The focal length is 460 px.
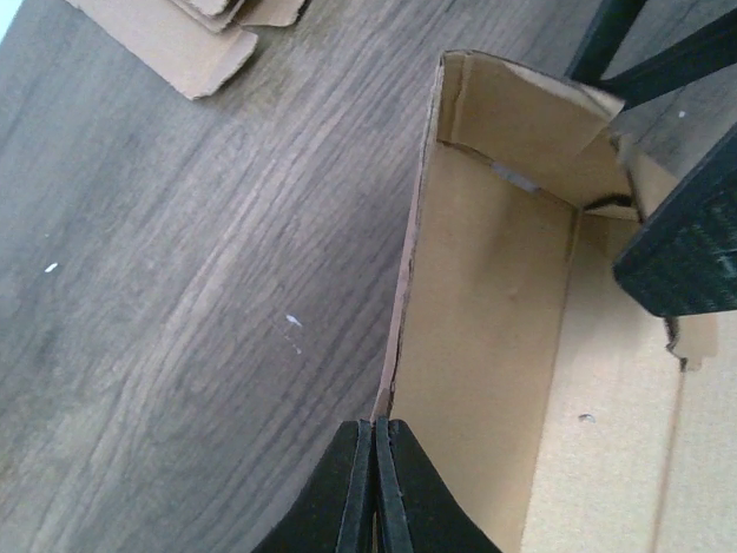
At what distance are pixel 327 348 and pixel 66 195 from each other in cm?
27.1

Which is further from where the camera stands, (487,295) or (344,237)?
(344,237)

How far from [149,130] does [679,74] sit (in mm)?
327

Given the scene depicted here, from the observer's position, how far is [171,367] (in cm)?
29.9

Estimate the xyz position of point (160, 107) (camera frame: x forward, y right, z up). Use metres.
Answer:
(0.335, -0.151, 0.123)

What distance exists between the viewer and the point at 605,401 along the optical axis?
0.583ft

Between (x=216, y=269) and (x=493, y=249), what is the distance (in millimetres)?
184

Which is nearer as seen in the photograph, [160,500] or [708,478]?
[708,478]

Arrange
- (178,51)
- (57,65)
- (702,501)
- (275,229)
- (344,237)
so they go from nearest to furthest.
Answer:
1. (702,501)
2. (344,237)
3. (275,229)
4. (178,51)
5. (57,65)

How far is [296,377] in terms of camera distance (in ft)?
0.849

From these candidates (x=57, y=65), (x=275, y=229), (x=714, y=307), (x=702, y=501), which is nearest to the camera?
(x=714, y=307)

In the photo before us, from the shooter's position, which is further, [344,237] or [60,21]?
[60,21]

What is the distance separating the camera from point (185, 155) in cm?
31.9

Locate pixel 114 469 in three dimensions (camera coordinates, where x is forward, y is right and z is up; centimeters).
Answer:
(30.8, -17.0, -13.0)

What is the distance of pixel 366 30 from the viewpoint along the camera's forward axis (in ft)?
0.883

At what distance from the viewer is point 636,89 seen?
0.148 meters

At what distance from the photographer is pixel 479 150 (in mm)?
180

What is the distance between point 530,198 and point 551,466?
10.6cm

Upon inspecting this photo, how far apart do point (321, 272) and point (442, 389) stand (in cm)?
11.9

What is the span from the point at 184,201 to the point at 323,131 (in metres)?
0.112

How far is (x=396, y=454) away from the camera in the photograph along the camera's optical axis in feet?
0.244

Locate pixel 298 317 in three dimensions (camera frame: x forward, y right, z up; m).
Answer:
(0.263, -0.039, -0.023)

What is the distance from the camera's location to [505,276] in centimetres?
18.0
